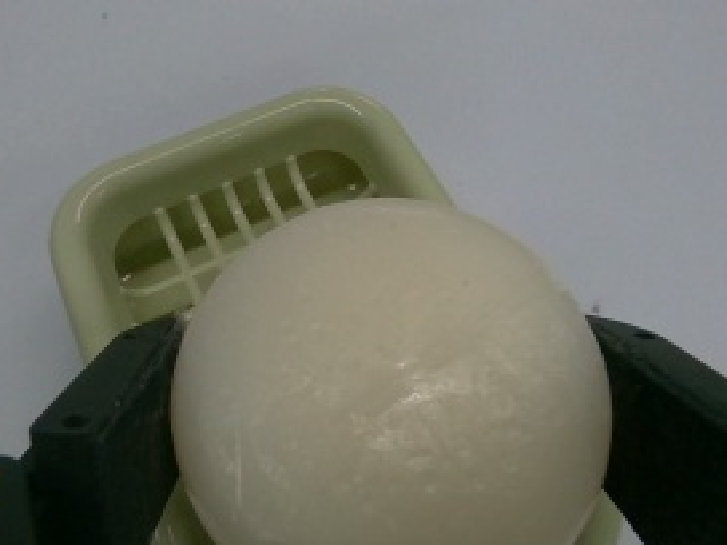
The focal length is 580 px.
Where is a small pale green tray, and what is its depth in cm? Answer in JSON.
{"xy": [175, 207], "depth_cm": 14.2}
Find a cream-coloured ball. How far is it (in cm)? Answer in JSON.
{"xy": [391, 386], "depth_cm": 7.2}
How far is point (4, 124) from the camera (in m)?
0.177
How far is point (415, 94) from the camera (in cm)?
18.0
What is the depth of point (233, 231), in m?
0.148
